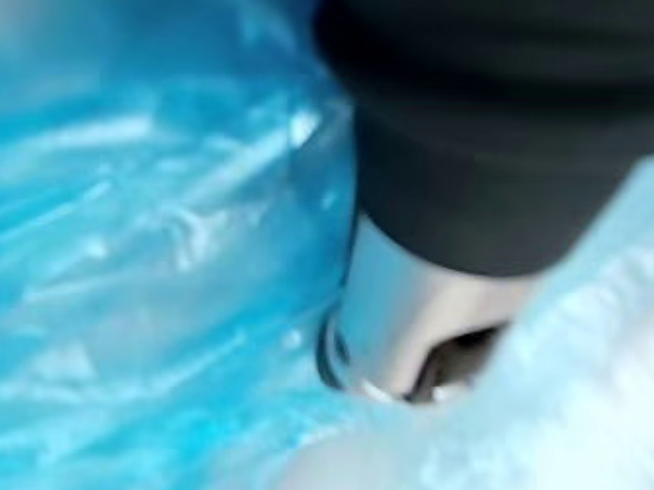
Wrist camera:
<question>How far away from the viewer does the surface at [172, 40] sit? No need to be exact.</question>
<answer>I'd estimate 10 cm.</answer>
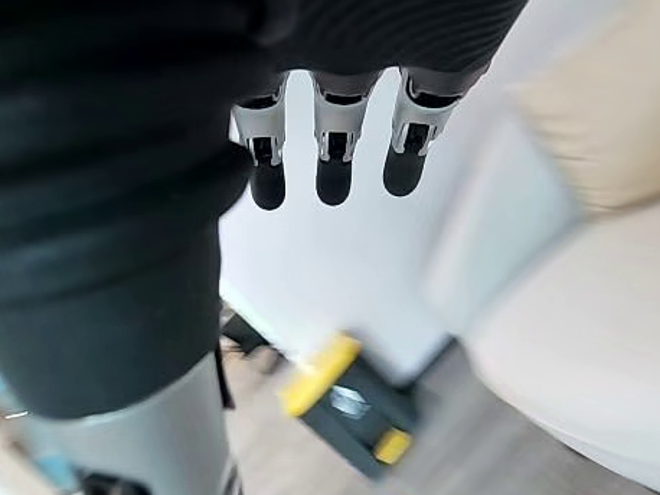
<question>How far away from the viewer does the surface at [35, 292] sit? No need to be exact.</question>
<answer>I'd estimate 5 cm.</answer>
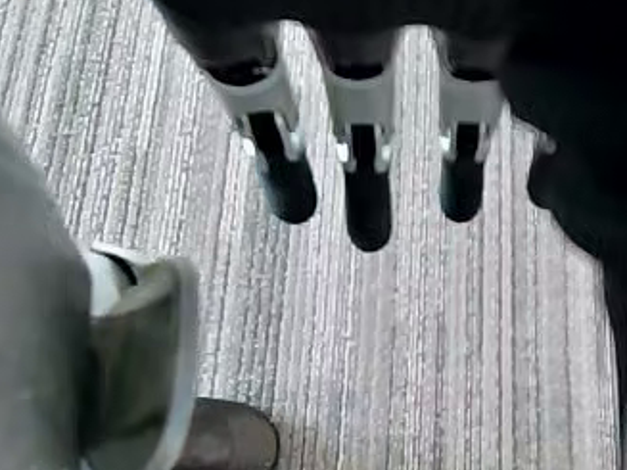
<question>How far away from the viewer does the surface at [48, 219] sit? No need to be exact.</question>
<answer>I'd estimate 13 cm.</answer>
